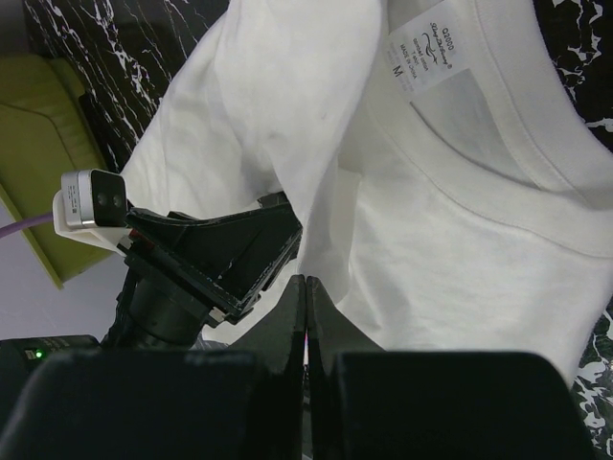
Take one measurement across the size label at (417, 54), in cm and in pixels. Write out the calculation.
True size ≈ 3.3 cm
Edges: (390, 70), (459, 32)
Size in pixels = √((459 − 390)² + (70 − 32)²) = 79 px
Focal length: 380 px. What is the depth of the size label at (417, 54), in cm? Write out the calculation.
Depth = focal length × true size ÷ size in pixels = 380 × 3.3 ÷ 79 = 15.9 cm
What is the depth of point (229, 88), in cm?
27.8
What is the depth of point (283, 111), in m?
0.247
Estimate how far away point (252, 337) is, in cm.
8.6
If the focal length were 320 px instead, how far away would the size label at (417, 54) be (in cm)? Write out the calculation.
Depth = focal length × true size ÷ size in pixels = 320 × 3.3 ÷ 79 = 13.4 cm
